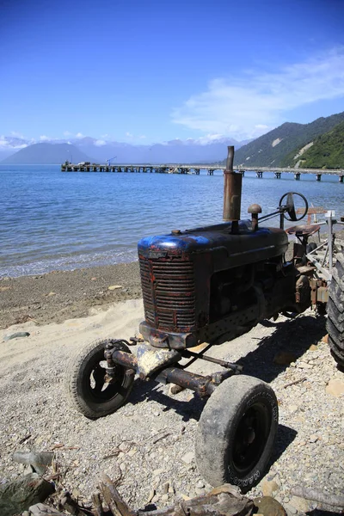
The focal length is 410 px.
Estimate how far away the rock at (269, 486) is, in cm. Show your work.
Opposite edges: (261, 486), (279, 486)
Actual size ≈ 14.5 cm
Apparent size = 279 - 261 = 18 px
Depth = focal length × actual size / apparent size = 410 × 14.5 / 18 = 330.3 cm
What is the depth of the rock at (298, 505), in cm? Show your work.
Opposite edges: (289, 502), (311, 509)
Actual size ≈ 17.7 cm
Apparent size = √((311 - 289)² + (509 - 502)²) = 23 px
Depth = focal length × actual size / apparent size = 410 × 17.7 / 23 = 315.5 cm
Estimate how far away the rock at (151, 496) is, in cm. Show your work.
Opposite edges: (153, 488), (149, 503)
Actual size ≈ 12.2 cm
Apparent size = √((153 - 149)² + (503 - 488)²) = 16 px
Depth = focal length × actual size / apparent size = 410 × 12.2 / 16 = 312.6 cm
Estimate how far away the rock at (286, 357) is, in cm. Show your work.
Opposite edges: (273, 359), (296, 359)
Actual size ≈ 29.6 cm
Apparent size = 296 - 273 = 23 px
Depth = focal length × actual size / apparent size = 410 × 29.6 / 23 = 527.7 cm
